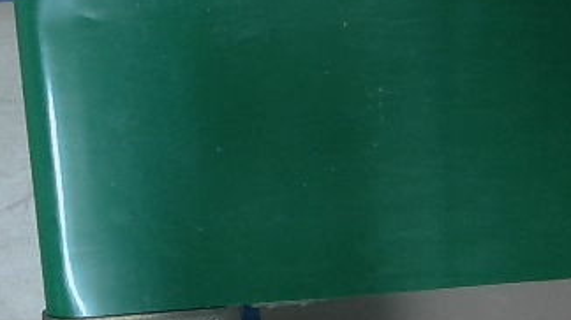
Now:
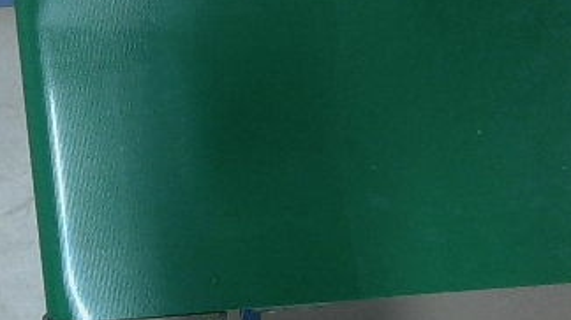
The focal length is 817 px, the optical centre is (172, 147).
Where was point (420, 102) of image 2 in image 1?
[420, 97]
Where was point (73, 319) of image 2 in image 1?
[72, 314]
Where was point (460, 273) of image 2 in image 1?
[461, 269]
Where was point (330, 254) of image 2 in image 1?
[330, 249]
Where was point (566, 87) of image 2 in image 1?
[567, 82]
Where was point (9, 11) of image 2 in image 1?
[8, 6]
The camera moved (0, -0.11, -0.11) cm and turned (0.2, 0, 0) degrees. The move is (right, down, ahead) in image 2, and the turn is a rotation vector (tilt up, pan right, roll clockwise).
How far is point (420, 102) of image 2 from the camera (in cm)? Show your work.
Same point in image 1: (420, 97)
Lens distortion: small
Corrected for the turn = (420, 97) rotated by (-0.2, 0, 0) degrees = (420, 100)
Shift in y = 100 − 102 = -2 px, too small to triangulate
Depth by eye ≈ 34.8 cm
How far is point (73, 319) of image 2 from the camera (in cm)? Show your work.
Same point in image 1: (72, 314)
Lens distortion: small
Corrected for the turn = (72, 314) rotated by (-0.2, 0, 0) degrees = (72, 317)
Shift in y = 317 − 319 = -2 px, too small to triangulate
Depth by eye ≈ 35.6 cm
